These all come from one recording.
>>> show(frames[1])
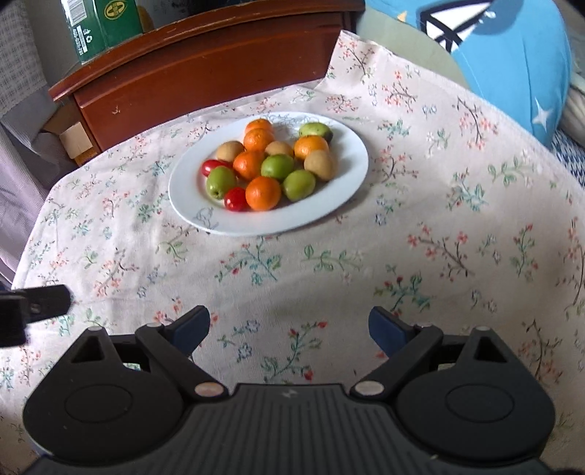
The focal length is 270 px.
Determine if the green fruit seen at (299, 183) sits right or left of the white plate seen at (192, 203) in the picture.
right

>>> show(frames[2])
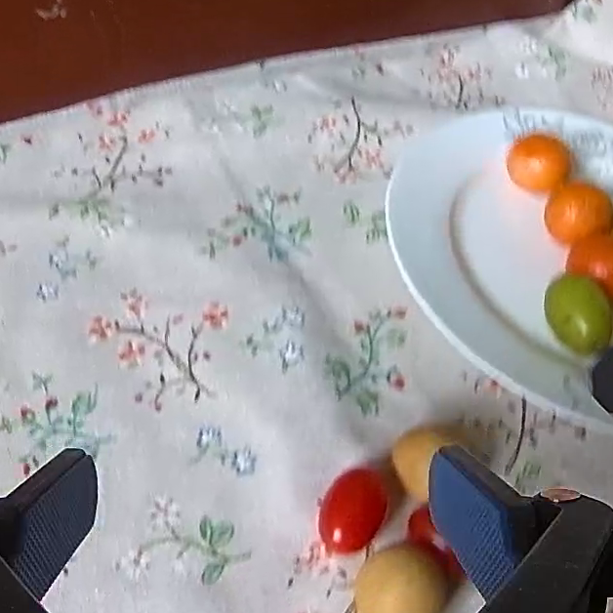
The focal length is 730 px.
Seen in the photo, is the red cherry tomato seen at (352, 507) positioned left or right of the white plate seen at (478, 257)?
left

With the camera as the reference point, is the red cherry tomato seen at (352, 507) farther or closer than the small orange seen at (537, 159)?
closer

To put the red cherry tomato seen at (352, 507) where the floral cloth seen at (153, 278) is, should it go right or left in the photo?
left

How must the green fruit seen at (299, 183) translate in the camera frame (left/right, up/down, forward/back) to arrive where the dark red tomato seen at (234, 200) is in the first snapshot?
left: 5.4 cm, down: 1.3 cm, forward: 0.2 cm

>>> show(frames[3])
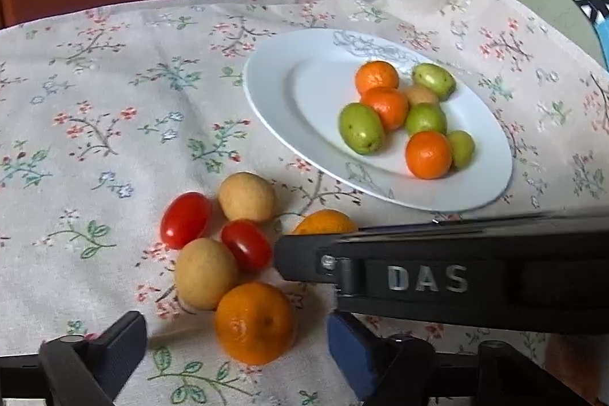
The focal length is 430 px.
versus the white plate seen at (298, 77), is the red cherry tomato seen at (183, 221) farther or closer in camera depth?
closer

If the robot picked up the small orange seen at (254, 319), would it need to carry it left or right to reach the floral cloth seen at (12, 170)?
left

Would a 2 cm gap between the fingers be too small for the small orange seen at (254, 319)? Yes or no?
yes

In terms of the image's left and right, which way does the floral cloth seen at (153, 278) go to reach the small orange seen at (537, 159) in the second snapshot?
right

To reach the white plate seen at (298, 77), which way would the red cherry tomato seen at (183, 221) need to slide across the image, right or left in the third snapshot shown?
right

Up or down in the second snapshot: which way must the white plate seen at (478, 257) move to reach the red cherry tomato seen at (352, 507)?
down

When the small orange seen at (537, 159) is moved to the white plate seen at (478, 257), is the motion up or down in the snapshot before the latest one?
down

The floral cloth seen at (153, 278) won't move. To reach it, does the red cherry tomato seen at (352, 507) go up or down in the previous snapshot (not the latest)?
up

